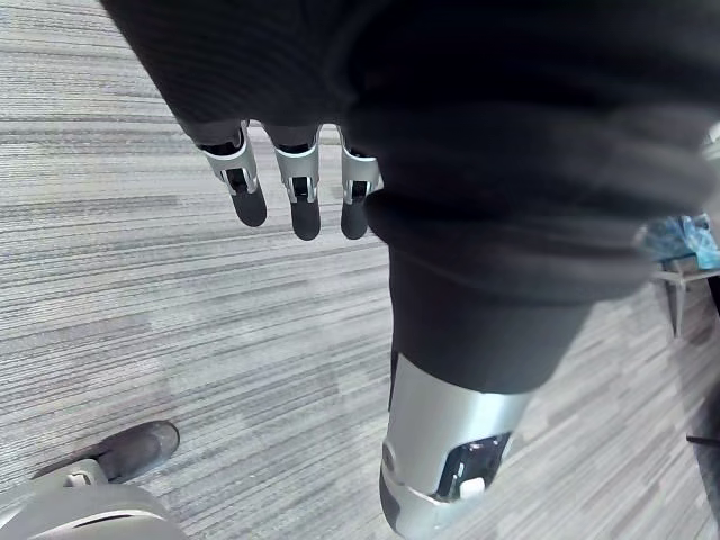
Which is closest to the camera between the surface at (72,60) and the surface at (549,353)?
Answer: surface at (549,353)
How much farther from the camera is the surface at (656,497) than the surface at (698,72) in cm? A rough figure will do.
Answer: 104
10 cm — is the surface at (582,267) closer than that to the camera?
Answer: Yes.
